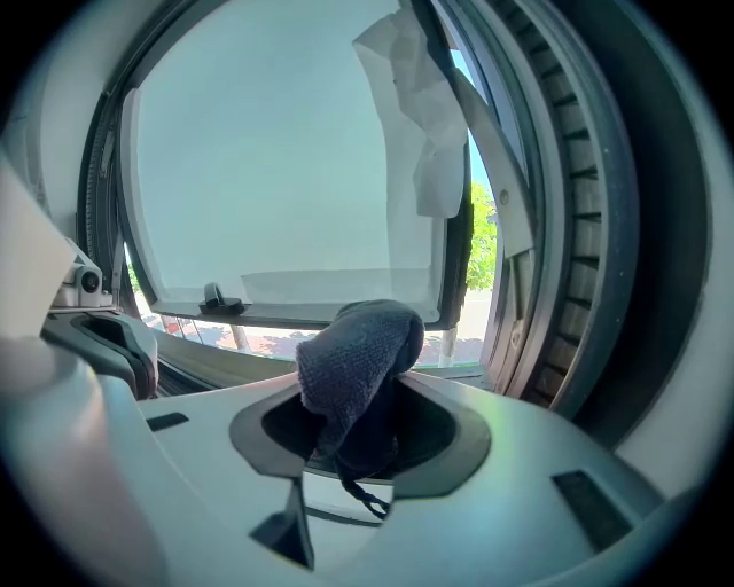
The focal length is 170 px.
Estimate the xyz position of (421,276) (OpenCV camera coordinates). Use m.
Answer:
(0.077, -0.016, 0.228)

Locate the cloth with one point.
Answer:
[360,351]

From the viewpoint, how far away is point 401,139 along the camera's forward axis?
14.7 cm

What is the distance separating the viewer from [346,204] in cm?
20.6

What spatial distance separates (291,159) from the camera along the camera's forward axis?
0.188 meters

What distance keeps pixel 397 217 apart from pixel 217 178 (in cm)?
30.1

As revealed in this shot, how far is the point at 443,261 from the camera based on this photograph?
0.180m

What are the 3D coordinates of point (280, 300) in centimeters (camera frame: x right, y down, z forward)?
(-14.5, 2.1, 28.3)

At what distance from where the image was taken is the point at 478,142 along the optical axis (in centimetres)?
9.4

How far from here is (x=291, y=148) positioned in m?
0.182

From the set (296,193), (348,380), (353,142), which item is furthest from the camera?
(296,193)

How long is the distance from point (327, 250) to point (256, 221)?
0.124m

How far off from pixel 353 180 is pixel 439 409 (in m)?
0.229

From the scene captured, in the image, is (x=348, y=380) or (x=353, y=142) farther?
(x=353, y=142)

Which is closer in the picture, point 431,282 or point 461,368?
point 461,368

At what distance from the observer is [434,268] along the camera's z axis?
0.211 m

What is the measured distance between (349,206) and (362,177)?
0.040 m

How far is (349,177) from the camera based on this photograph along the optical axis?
0.190 metres
